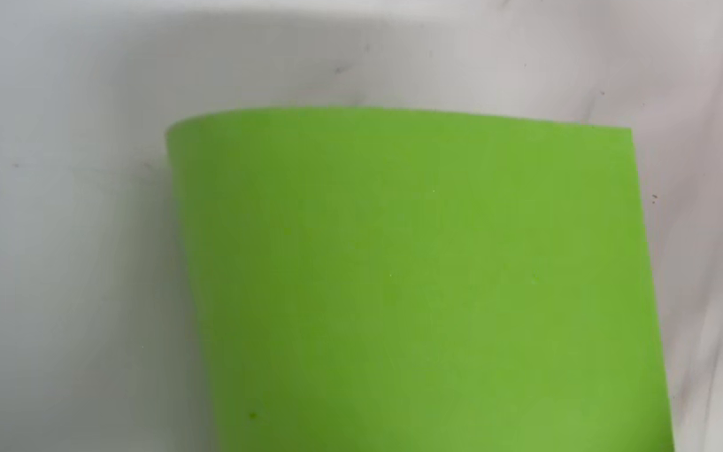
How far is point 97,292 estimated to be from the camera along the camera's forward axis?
0.111 meters

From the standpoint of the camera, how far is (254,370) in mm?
98

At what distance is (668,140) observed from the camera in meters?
0.240

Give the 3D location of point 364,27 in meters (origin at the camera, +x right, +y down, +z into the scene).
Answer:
(0.003, -0.043, 0.151)

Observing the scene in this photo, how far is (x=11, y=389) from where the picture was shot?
10.3 cm

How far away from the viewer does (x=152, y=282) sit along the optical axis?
0.380 feet

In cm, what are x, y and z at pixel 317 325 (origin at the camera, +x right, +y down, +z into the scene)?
(-0.6, 1.4, 9.5)

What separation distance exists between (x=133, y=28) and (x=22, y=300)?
0.047m

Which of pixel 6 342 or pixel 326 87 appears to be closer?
pixel 6 342

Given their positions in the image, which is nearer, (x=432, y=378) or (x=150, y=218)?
(x=432, y=378)

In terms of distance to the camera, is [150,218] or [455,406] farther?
[150,218]

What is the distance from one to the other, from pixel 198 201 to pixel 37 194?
0.079ft

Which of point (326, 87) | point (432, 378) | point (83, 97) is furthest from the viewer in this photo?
point (326, 87)

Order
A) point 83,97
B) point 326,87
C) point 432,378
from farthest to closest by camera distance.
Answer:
point 326,87 → point 83,97 → point 432,378

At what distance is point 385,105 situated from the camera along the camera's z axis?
0.150 m

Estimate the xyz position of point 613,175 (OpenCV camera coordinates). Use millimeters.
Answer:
(50, -10, 111)

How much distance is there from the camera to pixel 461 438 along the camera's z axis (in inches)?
3.69

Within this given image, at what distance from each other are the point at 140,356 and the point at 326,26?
0.076m

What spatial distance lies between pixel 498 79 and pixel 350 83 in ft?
0.179

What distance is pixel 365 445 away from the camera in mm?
92

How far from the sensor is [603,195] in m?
0.110

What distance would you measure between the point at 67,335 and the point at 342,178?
4.9 cm

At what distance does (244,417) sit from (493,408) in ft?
0.130
